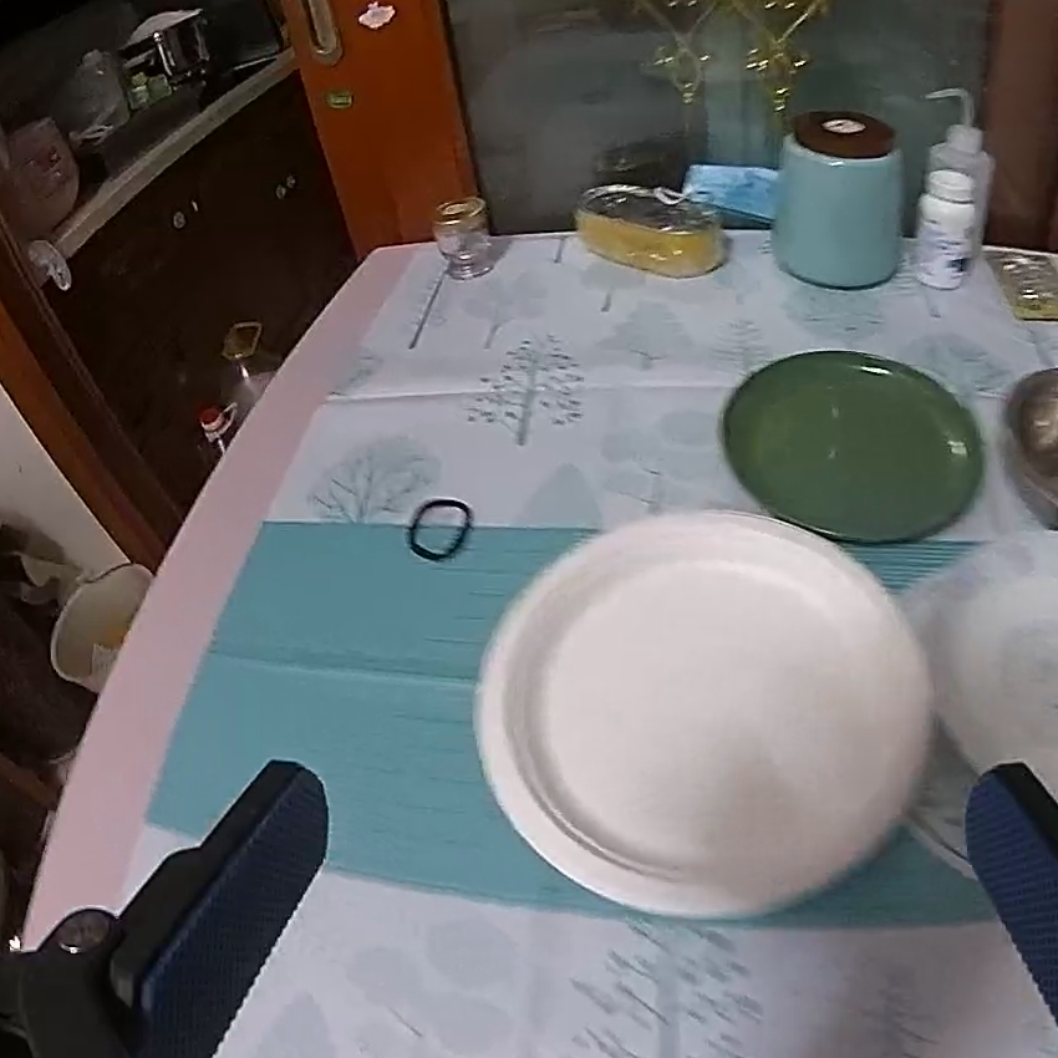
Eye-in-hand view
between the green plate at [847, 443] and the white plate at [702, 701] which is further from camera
The green plate
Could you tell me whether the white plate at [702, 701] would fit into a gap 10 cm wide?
No
